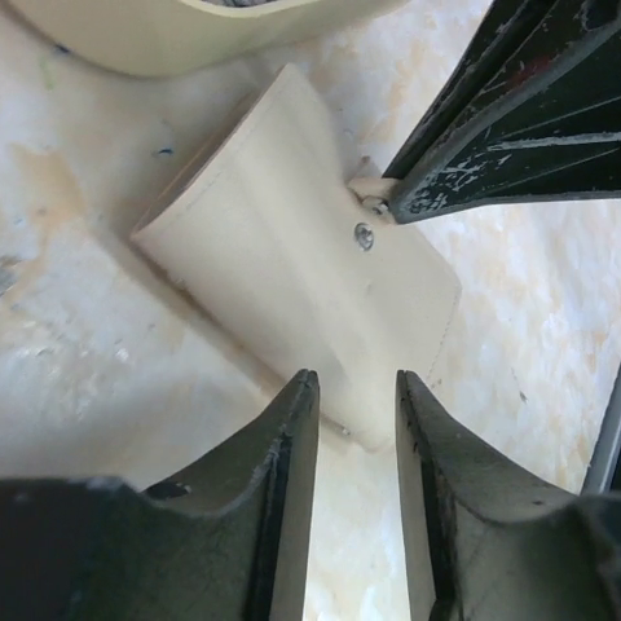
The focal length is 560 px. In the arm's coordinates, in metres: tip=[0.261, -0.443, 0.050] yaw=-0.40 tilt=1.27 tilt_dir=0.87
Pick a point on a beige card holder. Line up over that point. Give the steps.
Beige card holder: pixel (337, 309)
Going straight down, the gripper lands at: (273, 395)
Offset right in the picture ≈ 0.003 m
Offset up in the picture ≈ 0.023 m
Picture right, in the arm's axes = (cos(yaw), sin(yaw)) = (cos(-0.40), sin(-0.40)) = (0.921, -0.389)
Picture up, in the arm's axes = (-sin(yaw), cos(yaw)) = (0.389, 0.921)
Move = offset right · picture right + offset up · picture up = 0.003 · (0.921, -0.389) + 0.023 · (0.389, 0.921) = (0.012, 0.020) m
Goal = tip + move = (0.261, -0.443) + (0.012, 0.020) = (0.273, -0.423) m
Length of the move = √(0.012² + 0.020²) = 0.023 m
Lined up before the move (within 0.02 m)? 0.023 ≥ 0.02, so no
